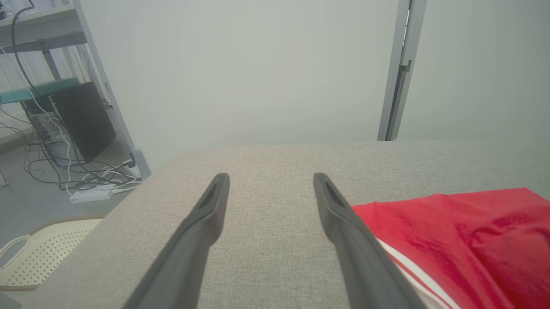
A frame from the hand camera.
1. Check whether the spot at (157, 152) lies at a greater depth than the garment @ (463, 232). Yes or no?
Yes
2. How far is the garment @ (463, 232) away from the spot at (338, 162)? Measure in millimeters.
199
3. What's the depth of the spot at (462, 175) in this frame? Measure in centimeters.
30.3
